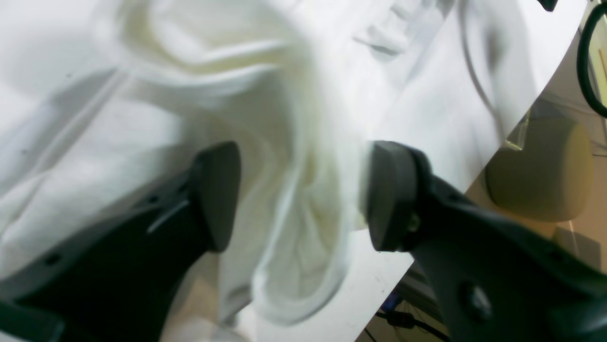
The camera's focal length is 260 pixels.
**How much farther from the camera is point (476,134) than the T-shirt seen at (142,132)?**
6.5 inches

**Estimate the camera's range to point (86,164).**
5.3 inches

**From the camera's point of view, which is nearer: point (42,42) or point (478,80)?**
point (42,42)

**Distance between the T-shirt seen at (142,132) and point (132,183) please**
1.1 inches

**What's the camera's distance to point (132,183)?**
5.5 inches

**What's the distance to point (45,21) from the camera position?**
5.0 inches

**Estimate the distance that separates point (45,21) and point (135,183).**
3.6 inches

